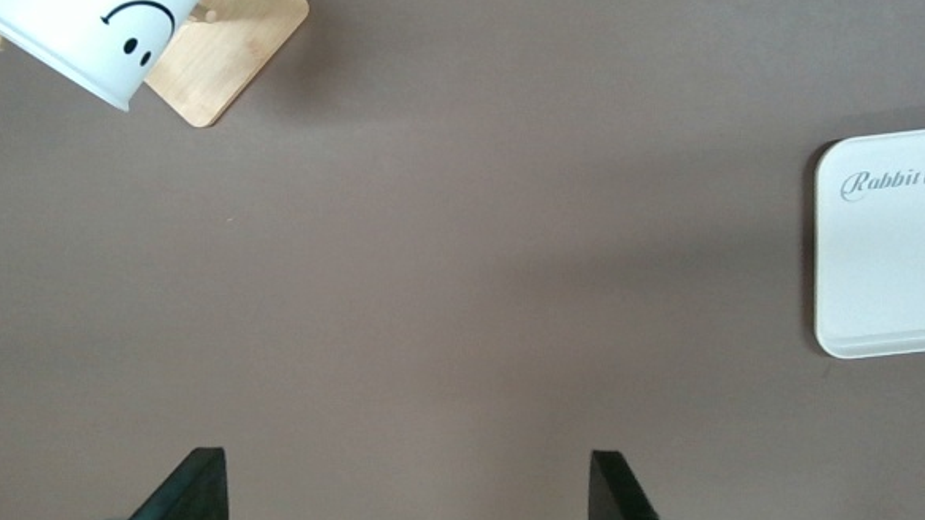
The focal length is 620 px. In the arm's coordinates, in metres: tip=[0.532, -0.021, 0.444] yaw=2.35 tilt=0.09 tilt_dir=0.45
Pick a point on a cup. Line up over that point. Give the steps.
Cup: at (95, 10)
Spot straight below the gripper: (450, 235)
Offset right in the picture ≈ -0.163 m
Offset up in the picture ≈ 0.157 m
Picture right, in the arm's axes = (cos(yaw), sin(yaw)) = (cos(2.35), sin(2.35)) = (-0.703, 0.711)
Picture up, in the arm's axes = (-sin(yaw), cos(yaw)) = (-0.711, -0.703)
Move = offset right * picture right + offset up * picture up = -0.163 * (-0.703, 0.711) + 0.157 * (-0.711, -0.703) = (0.003, -0.226) m
Goal = tip + move = (0.532, -0.021) + (0.003, -0.226) = (0.535, -0.247) m
Distance to move = sqrt(0.003^2 + (-0.226)^2) = 0.226 m
Lined up to begin with (within 0.02 m)? 0.226 >= 0.02, so no
